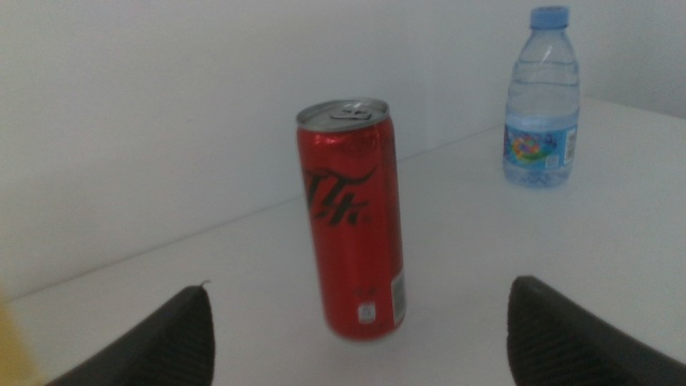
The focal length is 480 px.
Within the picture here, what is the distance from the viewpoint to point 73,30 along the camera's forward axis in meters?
0.352

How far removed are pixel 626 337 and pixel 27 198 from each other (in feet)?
1.376

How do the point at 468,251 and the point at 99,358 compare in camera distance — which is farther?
the point at 468,251

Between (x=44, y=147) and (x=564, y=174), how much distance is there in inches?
17.44

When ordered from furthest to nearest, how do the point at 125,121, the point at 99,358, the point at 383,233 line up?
the point at 125,121 > the point at 383,233 > the point at 99,358

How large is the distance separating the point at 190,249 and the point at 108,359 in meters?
0.368

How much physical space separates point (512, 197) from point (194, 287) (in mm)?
395

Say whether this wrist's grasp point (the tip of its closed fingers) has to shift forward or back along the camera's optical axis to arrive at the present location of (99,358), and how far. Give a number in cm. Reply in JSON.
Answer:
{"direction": "back", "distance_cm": 3.5}

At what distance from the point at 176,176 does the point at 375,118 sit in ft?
0.833

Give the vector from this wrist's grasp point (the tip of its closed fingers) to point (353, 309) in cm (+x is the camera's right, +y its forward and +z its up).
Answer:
(-0.1, 17.6, -4.1)

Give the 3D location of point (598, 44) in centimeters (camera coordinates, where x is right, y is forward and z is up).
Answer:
(33.8, 66.0, 20.5)

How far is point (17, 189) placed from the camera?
374mm

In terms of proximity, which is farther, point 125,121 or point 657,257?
point 125,121

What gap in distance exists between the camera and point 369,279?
0.285 m

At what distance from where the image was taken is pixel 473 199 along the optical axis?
0.462 meters

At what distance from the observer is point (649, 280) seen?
1.117 feet

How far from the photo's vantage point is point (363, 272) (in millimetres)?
281

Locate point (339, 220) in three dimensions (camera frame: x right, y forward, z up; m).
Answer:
(-0.005, 0.261, -0.013)

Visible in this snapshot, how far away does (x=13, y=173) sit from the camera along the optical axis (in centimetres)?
36.8

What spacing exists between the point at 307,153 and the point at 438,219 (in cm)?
22.1

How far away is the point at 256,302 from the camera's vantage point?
362 mm

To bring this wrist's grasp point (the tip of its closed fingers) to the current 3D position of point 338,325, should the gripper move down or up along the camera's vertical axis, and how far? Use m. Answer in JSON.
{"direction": "down", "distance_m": 0.054}

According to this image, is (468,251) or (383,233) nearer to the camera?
(383,233)

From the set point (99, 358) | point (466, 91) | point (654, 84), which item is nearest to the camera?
point (99, 358)

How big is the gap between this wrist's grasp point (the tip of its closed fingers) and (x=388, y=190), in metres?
0.153

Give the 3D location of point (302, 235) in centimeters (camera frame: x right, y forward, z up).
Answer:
(-4.1, 43.7, -3.6)

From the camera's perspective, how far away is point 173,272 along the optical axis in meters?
0.406
